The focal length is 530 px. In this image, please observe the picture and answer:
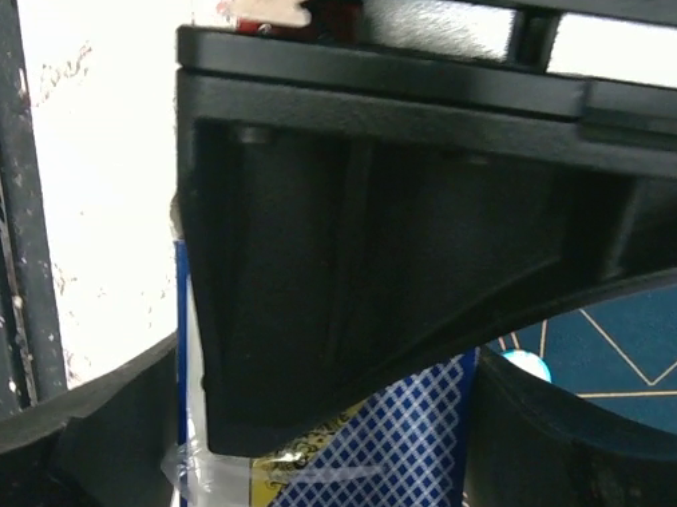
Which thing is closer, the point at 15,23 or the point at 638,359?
the point at 15,23

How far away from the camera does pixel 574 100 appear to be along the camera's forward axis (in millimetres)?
61

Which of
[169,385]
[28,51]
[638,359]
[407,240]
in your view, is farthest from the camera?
[638,359]

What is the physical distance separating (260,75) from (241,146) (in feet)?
0.060

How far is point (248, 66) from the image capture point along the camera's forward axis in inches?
2.41

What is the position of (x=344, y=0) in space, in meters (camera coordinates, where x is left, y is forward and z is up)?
(-0.001, 0.063, 0.030)

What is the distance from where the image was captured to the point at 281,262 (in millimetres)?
87

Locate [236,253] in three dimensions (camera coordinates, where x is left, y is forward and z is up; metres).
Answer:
(0.017, 0.087, 0.000)

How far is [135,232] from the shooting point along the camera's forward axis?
10.23 inches

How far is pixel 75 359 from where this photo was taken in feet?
0.892

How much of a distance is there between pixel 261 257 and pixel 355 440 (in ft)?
0.164

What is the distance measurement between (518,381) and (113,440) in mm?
76

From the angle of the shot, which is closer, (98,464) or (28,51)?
(98,464)

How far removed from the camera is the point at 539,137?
62mm

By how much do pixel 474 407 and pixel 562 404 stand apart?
0.095 feet

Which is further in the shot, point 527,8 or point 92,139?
point 92,139

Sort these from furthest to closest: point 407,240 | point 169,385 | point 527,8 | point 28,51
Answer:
point 28,51, point 169,385, point 407,240, point 527,8

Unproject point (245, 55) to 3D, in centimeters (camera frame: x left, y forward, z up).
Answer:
(1.1, 6.1, 2.3)

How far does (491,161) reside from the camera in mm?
77

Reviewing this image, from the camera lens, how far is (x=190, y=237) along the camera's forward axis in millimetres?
77

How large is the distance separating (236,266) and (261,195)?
0.044 feet

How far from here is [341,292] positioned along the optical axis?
0.290 ft

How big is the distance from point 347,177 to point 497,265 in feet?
0.095
